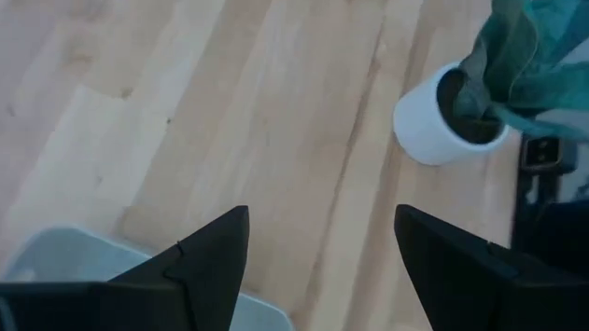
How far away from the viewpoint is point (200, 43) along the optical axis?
334 mm

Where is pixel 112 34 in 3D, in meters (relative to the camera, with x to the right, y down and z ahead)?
(-0.190, -0.137, 0.314)

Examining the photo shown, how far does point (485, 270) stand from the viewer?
0.206 feet

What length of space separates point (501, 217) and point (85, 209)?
463 millimetres

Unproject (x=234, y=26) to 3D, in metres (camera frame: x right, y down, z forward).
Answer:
(-0.069, -0.160, 0.347)

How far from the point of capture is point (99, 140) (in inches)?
11.43

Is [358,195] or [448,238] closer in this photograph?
[448,238]

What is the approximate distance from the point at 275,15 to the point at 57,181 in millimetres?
289

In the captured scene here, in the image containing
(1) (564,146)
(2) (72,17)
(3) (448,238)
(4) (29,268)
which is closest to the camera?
(3) (448,238)

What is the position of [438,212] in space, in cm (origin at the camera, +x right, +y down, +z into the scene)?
(17.0, 5.5, 35.5)

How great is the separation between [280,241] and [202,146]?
0.125 meters

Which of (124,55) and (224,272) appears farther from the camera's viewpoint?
(124,55)

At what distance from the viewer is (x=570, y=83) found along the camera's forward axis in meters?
0.202

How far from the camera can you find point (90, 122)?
0.292 meters

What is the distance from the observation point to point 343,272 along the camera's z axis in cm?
31.5

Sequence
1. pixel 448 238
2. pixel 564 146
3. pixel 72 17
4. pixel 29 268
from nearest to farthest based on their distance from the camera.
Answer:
1. pixel 448 238
2. pixel 29 268
3. pixel 72 17
4. pixel 564 146

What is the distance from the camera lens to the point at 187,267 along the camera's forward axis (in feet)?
0.207

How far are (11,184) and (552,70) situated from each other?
0.444 meters

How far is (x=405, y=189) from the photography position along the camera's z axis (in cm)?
35.1

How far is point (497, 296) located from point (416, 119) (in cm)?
28.4

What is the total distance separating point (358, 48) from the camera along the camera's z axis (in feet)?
1.241

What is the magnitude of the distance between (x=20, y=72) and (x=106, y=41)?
0.082 meters
